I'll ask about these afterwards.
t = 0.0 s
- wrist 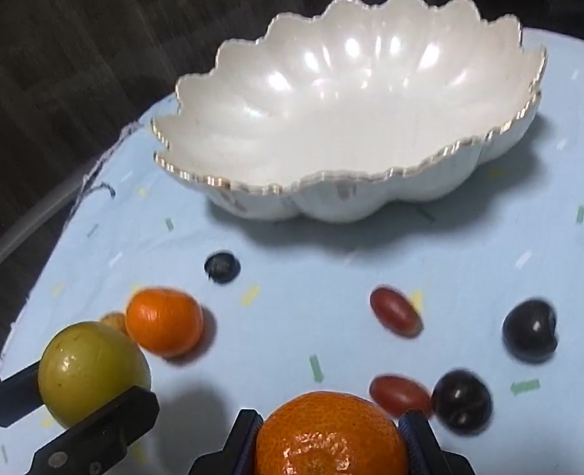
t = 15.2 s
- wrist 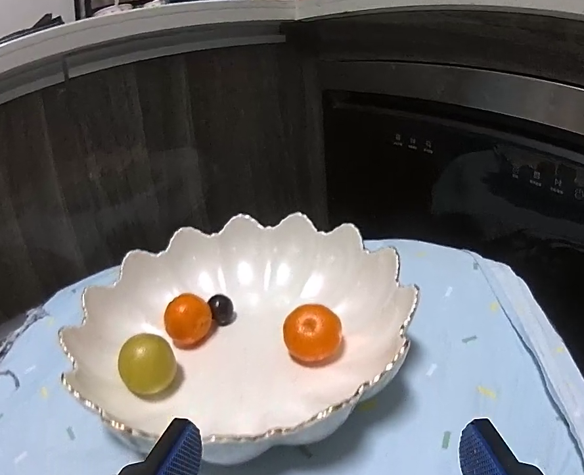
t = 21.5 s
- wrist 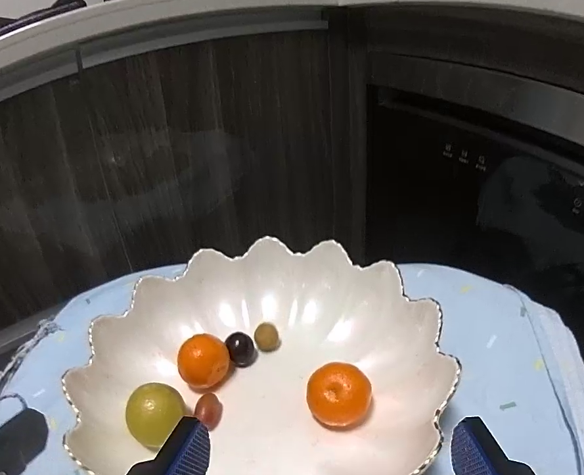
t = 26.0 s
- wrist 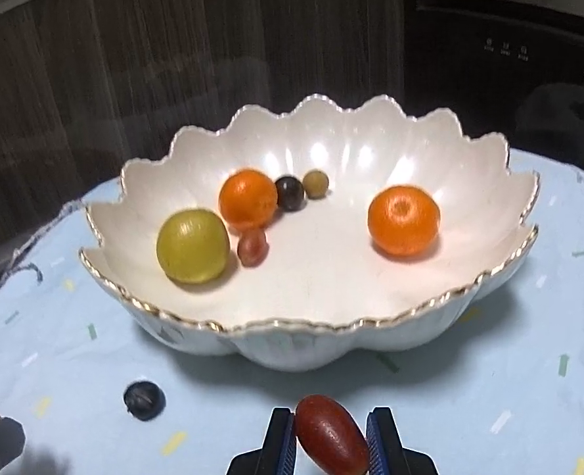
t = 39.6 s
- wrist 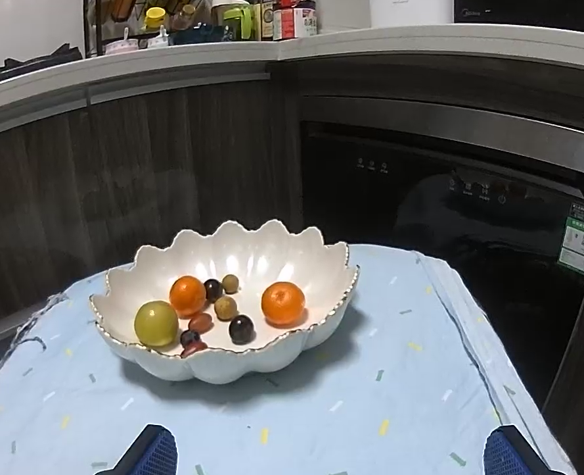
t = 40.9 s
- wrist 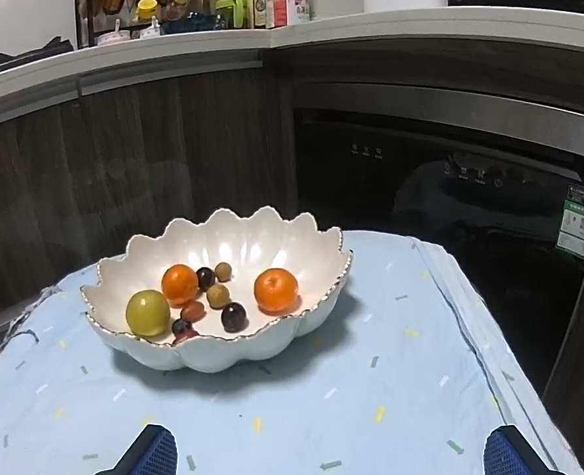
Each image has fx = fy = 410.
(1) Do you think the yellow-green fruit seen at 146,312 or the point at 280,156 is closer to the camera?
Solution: yellow-green fruit seen at 146,312
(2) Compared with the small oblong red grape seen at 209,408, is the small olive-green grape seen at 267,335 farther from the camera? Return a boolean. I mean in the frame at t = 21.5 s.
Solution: true
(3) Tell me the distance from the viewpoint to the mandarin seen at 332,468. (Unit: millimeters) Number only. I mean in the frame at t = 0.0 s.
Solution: 84
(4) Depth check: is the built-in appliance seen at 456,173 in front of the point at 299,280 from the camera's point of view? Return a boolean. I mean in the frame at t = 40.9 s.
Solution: false
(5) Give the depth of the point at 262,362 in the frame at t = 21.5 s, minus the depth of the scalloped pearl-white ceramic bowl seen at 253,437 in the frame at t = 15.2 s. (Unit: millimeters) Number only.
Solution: 145
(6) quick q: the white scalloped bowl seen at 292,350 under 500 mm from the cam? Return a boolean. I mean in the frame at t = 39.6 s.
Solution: true
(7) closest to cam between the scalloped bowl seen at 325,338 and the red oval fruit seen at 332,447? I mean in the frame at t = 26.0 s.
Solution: red oval fruit
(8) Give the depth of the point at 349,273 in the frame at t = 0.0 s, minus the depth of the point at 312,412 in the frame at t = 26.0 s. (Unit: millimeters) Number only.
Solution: 118
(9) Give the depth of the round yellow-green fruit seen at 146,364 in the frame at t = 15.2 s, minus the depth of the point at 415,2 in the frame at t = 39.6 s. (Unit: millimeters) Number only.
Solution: -470
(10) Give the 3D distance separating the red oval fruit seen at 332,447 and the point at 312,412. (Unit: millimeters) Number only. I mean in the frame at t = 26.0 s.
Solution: 13
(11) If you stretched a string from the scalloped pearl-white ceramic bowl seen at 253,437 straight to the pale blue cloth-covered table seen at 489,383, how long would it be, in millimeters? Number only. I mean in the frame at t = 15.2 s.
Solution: 192
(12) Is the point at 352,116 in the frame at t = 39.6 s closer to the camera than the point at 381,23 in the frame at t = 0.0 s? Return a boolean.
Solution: false
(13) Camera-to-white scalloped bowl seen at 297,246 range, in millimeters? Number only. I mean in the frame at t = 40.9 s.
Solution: 489
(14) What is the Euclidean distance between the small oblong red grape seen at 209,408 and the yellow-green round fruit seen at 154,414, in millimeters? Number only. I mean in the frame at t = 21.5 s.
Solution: 45
